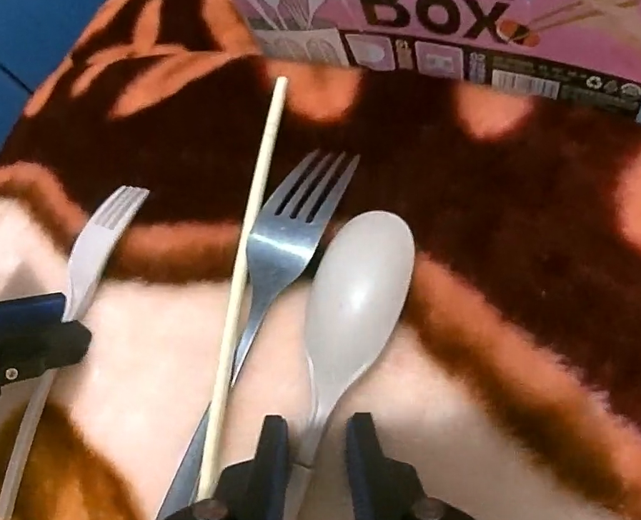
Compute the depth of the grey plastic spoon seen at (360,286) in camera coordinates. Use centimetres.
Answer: 12.1
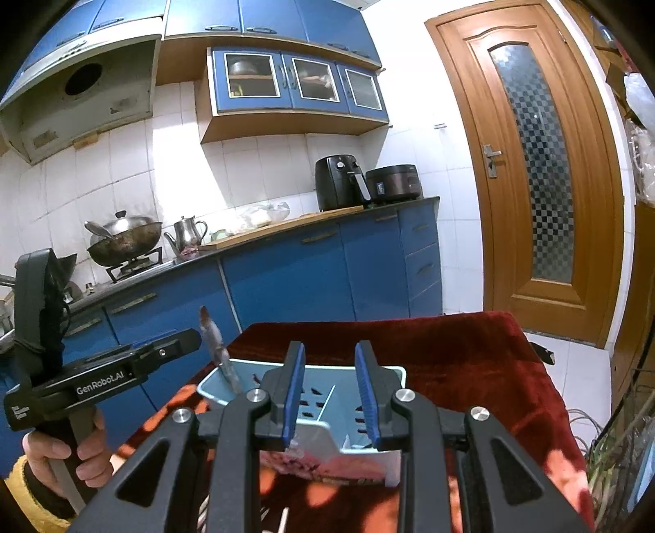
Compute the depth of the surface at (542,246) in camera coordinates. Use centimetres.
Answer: 93.2
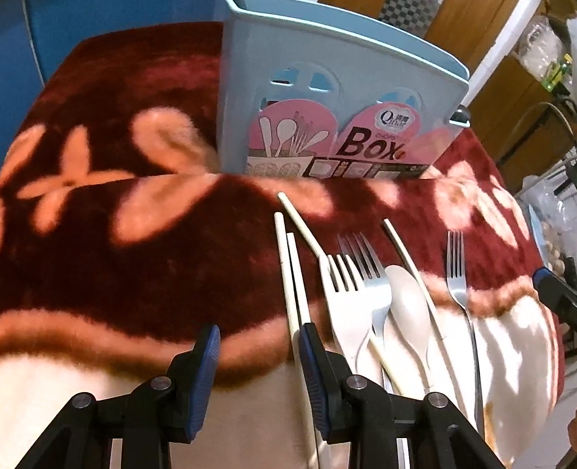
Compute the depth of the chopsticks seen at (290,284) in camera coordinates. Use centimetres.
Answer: 14.0
